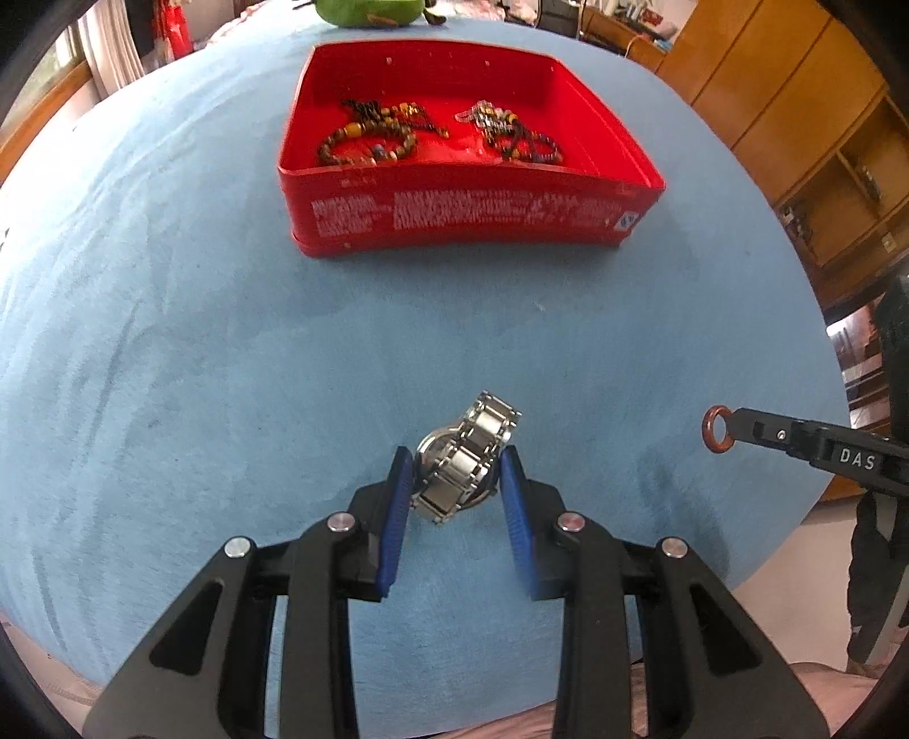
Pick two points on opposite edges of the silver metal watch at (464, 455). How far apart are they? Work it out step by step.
Real size ≈ 2.9 cm
Endpoints: (443, 428), (492, 491)
Size in pixels = √((492 − 443)² + (491 − 428)²) = 80 px
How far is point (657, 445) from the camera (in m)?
0.20
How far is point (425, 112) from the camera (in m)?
0.25
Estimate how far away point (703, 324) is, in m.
0.24
